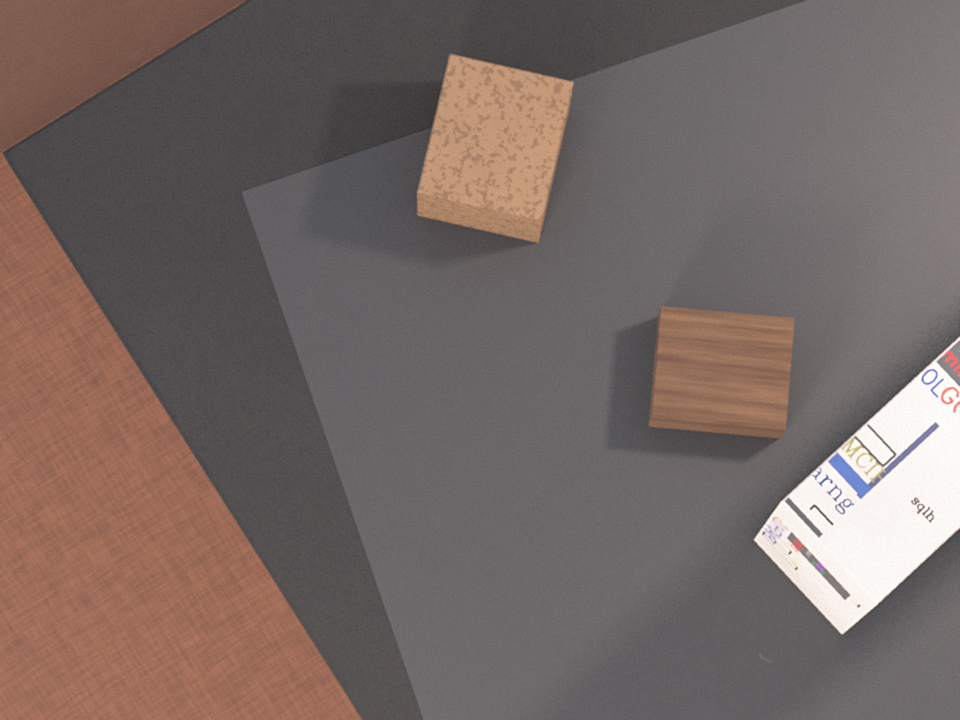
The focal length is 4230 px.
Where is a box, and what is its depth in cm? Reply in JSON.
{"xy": [494, 148], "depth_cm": 195.1}
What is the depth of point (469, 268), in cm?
200.4
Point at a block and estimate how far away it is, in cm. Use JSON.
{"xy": [721, 372], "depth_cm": 196.6}
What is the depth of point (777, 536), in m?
1.915
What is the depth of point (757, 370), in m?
1.967
